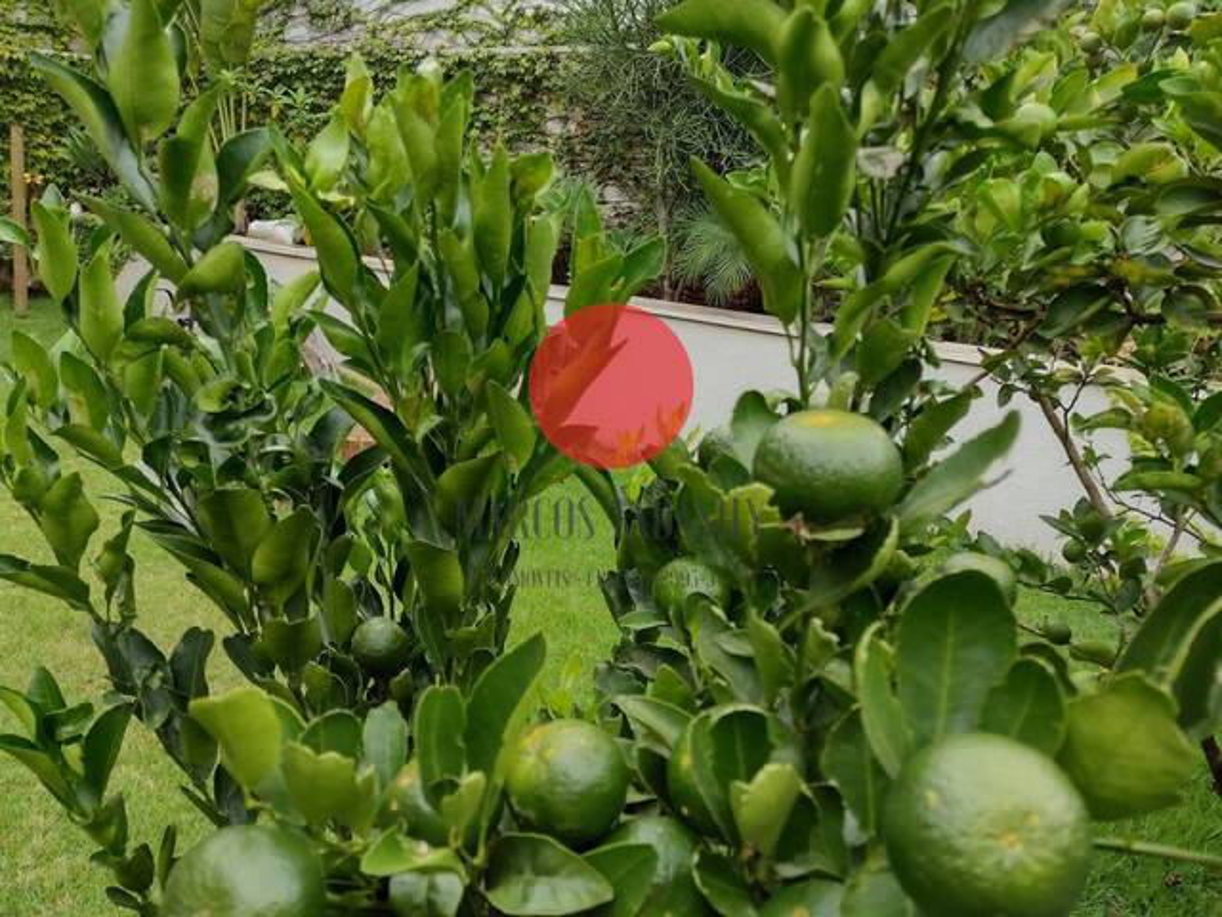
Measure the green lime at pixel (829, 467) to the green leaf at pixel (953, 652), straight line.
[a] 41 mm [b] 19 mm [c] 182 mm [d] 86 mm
[d] 86 mm
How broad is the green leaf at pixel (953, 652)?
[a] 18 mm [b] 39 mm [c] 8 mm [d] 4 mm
[b] 39 mm
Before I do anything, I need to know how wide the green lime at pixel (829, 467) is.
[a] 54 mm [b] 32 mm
[a] 54 mm
